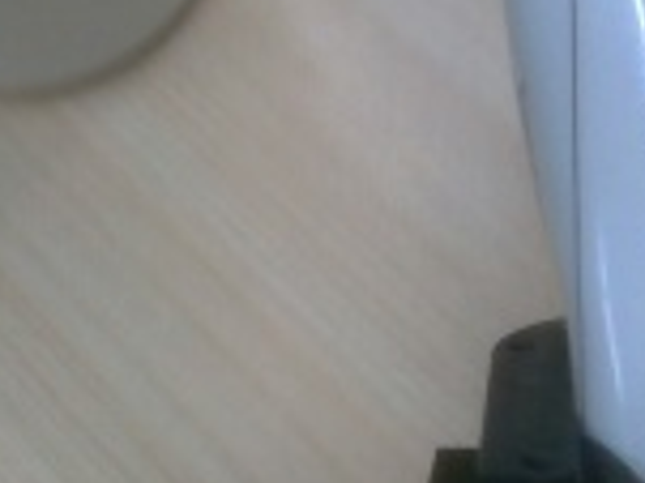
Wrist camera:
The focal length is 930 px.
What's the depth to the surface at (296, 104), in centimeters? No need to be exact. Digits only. 18
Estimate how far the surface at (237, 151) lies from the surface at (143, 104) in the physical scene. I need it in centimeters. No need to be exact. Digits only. 2
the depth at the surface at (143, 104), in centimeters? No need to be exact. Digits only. 19
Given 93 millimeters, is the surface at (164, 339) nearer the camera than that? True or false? false
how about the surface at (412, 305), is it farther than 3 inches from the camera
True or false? true
